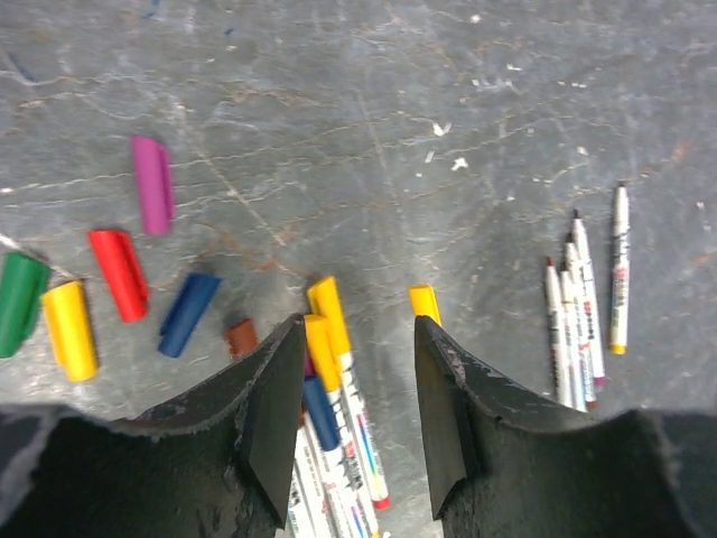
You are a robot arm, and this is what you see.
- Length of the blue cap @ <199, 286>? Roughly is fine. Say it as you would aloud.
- Four centimetres
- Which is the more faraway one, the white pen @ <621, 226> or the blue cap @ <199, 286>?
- The white pen
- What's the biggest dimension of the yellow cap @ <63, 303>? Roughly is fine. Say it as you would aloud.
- Four centimetres
